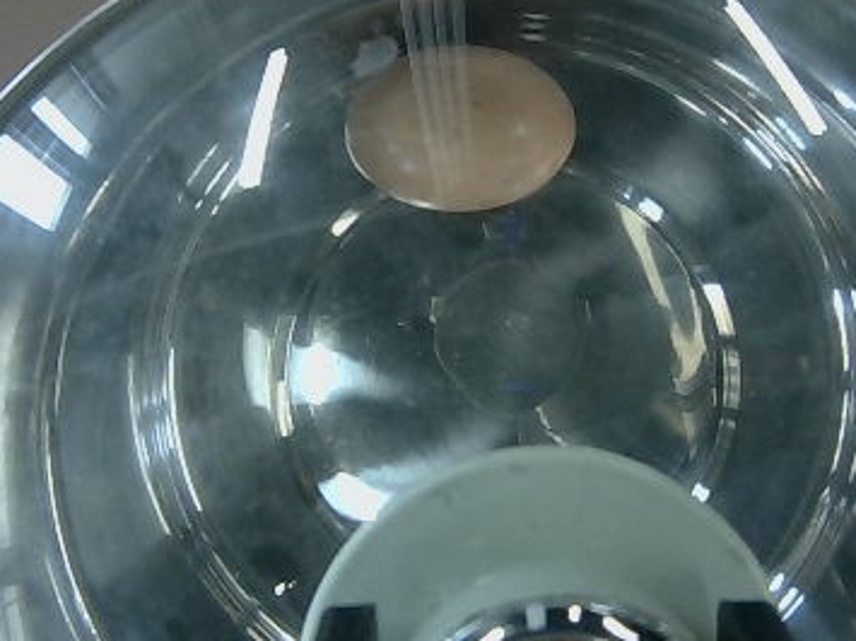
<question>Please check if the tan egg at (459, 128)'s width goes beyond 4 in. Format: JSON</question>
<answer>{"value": false}</answer>
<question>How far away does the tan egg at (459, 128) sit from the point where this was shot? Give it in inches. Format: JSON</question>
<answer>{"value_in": 11}</answer>
